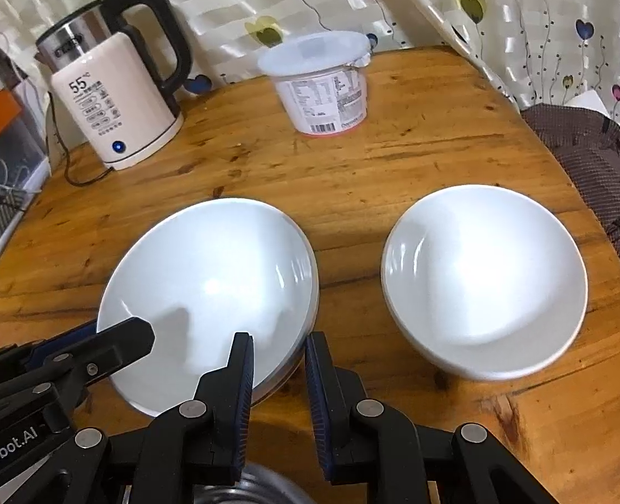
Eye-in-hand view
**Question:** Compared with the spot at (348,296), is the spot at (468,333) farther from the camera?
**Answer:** No.

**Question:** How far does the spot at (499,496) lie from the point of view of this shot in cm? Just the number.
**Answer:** 5.1

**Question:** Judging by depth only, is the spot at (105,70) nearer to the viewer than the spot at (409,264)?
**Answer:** No.

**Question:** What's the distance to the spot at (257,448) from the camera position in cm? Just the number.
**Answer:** 17.8

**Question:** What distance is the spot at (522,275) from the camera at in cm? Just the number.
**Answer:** 17.3

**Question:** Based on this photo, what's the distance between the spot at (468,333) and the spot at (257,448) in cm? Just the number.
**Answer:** 13.8

